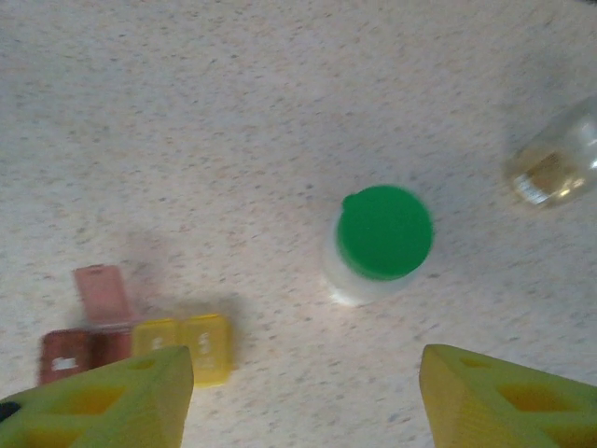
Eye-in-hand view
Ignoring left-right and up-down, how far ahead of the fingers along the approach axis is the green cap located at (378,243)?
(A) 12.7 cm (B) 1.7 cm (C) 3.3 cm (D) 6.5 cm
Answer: (D)
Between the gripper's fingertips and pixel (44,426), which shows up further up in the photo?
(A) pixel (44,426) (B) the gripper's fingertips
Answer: (B)
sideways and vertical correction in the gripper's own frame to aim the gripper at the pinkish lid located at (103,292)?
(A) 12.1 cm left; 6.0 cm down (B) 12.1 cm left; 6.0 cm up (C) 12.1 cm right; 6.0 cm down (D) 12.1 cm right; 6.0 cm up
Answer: (A)
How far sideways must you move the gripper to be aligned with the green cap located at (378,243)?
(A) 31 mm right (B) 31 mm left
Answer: (A)
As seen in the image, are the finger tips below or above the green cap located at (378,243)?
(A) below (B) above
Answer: (A)
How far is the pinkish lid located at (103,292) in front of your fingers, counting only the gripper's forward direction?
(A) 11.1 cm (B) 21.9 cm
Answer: (A)
